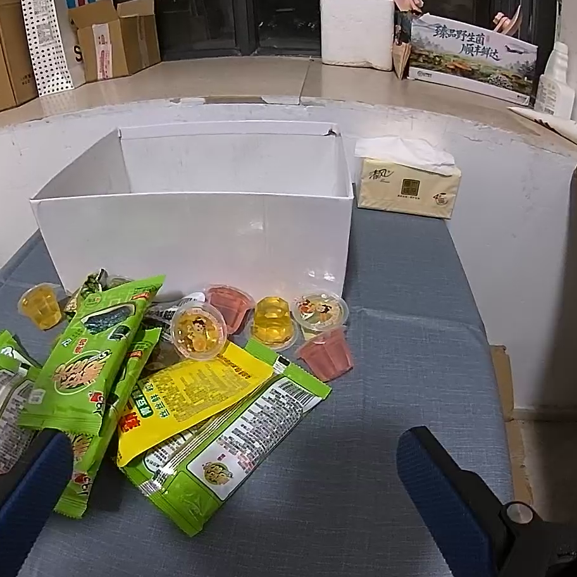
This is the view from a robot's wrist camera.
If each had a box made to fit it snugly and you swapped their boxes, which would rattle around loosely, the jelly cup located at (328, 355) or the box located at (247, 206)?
The jelly cup
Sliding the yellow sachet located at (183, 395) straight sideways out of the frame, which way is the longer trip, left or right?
Right
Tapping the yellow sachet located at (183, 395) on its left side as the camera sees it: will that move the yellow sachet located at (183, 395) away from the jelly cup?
No
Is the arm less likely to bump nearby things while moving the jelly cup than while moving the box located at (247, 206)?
Yes
